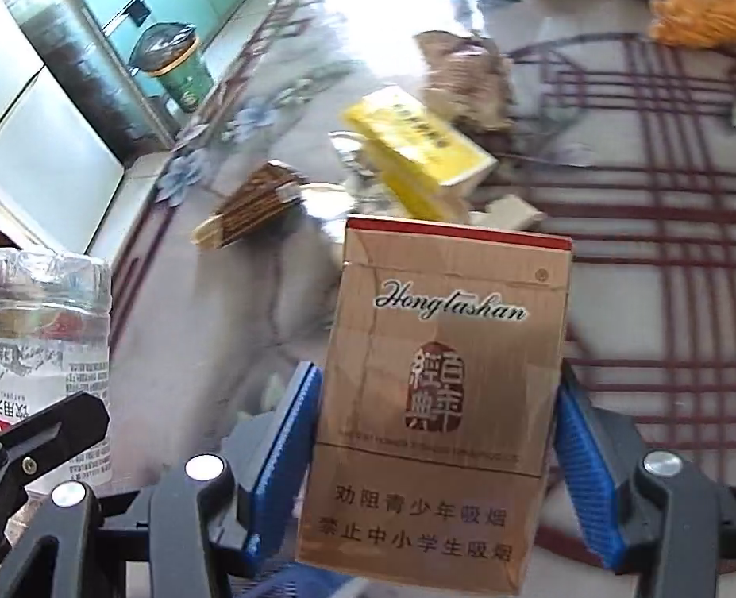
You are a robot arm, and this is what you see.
Query: Tell me the depth offset from the tan cigarette pack at [438, 401] to pixel [441, 182]. (in millimeters) Digits only.
Result: 157
Query: Need to know the nearer one: pixel [564, 569] or pixel [158, 229].
Result: pixel [564, 569]
Query: Distance from the tan cigarette pack at [438, 401] to pixel [138, 132] (millimeters)? Digits only.
Result: 2080
